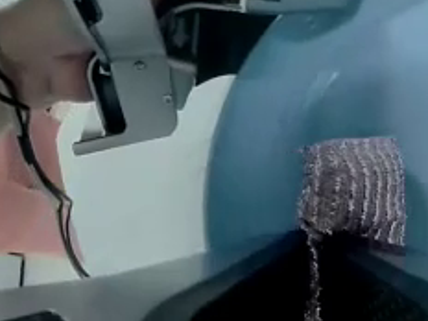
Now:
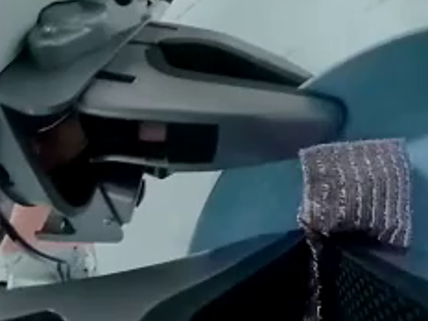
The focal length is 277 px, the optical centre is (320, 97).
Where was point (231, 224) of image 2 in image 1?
[264, 85]
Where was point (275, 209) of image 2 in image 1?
[303, 75]
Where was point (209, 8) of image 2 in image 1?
out of view
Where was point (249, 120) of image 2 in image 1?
out of view
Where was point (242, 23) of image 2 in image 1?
out of view
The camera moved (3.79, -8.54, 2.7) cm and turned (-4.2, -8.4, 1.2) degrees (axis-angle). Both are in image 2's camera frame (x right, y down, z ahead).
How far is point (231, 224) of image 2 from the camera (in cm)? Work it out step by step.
Match in image 1: (264, 85)
Lens distortion: too large to triangulate
Depth ≈ 13.6 cm
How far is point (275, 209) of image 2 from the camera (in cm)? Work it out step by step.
Match in image 1: (303, 75)
Lens distortion: too large to triangulate
Depth ≈ 14.0 cm
